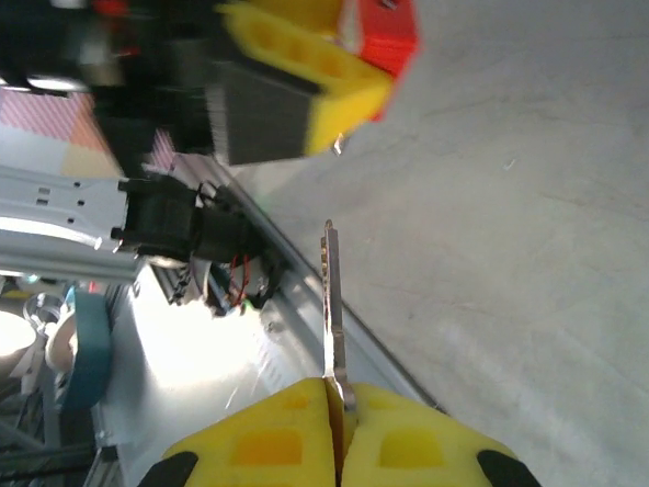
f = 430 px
Query: How far is the spot at pixel 618,85 from me, looking through this camera in cm? A rough figure will do. Don't use digits.
Result: Twenty-four centimetres.
Query: Please report the distance between the lens and the key near 331,307. In cm, please. A rough figure will do. Don't use digits.
Result: Eight centimetres.
Query: Along the viewing direction, how far away is the spot at pixel 171,333 in cm? A rough figure will do. Don't use digits.
Result: Sixty-four centimetres.
Query: What's the straight distance from the spot at pixel 48,43 over to the key near 331,307 in cm? A rough figure will do. Don't use digits.
Result: Thirteen centimetres.
Query: how much further back is the spot at pixel 48,43 compared to the spot at pixel 289,411
In cm, please. A rough figure will do. Don't use digits.
Result: Six centimetres.
Query: Where along the depth axis is the spot at pixel 627,290, counting from the camera in cm? A rough figure will do. Don't use digits.
Result: Twenty-two centimetres.
Query: The spot at pixel 465,339 is how far from the camera in cm? A rough figure will do. Don't use digits.
Result: Twenty-nine centimetres.
Query: How far is the spot at pixel 486,260 from me, looking through this camera in cm? A rough figure will do. Don't use digits.
Result: Twenty-nine centimetres.
